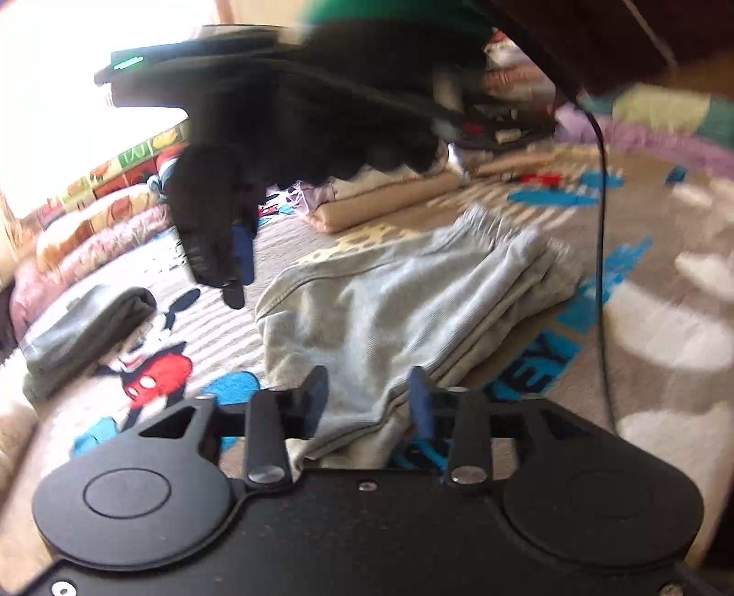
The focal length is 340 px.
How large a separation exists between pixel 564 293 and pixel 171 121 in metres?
1.85

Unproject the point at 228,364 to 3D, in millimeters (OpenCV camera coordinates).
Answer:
(-121, 60, 274)

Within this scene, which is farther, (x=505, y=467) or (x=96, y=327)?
(x=96, y=327)

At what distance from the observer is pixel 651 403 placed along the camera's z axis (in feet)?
0.46

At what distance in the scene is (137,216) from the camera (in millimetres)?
1045

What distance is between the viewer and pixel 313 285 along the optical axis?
0.28 m

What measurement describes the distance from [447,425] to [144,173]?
5.772 feet

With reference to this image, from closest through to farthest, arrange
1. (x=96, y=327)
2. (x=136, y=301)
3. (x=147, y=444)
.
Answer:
(x=147, y=444) → (x=96, y=327) → (x=136, y=301)

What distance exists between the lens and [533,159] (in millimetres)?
549

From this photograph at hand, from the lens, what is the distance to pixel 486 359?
21.3 cm

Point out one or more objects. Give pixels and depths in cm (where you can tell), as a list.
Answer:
- light grey garment (390,303): 24.4 cm
- black cable (601,229)
- Mickey Mouse rug (642,321): 19.1 cm

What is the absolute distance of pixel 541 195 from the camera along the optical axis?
1.389 feet

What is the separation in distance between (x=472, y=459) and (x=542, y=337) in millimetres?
180

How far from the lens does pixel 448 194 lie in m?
0.52

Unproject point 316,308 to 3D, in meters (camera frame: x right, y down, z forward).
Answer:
(-0.040, 0.011, 0.260)

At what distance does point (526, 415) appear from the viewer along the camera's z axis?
8.0 cm

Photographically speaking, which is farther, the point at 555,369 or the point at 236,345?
the point at 236,345

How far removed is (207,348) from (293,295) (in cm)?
11.6
